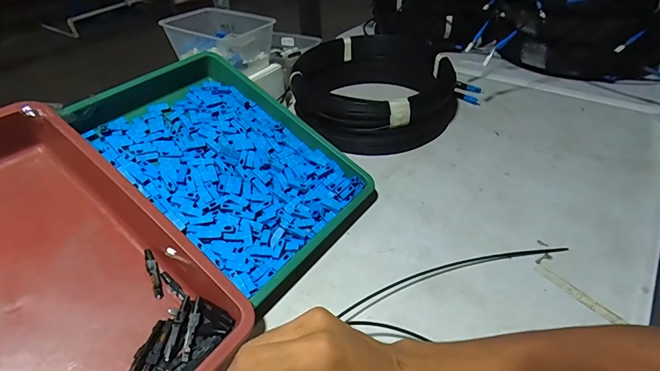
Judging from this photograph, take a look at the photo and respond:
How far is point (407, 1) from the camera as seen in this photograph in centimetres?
83.8

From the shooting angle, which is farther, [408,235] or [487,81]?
[487,81]

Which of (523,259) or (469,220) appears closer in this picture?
(523,259)

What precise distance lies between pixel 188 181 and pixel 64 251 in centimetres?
13.9

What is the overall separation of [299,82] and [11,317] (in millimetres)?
464

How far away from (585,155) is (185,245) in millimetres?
554

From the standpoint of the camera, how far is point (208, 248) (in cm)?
41.1

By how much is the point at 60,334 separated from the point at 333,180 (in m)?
0.319

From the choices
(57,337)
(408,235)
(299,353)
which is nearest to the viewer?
(299,353)

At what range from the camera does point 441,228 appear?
0.480 metres

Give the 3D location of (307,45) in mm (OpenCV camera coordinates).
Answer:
(-46, -291, 814)

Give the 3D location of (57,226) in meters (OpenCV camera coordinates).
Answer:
(-0.279, 0.042, 0.402)

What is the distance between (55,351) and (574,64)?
0.866 m

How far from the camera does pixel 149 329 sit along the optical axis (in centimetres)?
36.6

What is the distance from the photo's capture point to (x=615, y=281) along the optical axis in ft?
1.315

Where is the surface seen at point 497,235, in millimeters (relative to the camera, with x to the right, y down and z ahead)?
(198, 59, 463)

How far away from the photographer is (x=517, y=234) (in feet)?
1.505

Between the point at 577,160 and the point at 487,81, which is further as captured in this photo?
the point at 487,81

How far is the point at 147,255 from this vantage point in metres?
0.405

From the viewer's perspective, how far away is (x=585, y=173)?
1.781ft

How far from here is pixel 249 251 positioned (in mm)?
425

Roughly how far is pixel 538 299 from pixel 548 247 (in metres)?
0.072

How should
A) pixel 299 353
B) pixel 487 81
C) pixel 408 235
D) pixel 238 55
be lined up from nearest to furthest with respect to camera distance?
pixel 299 353 → pixel 408 235 → pixel 238 55 → pixel 487 81
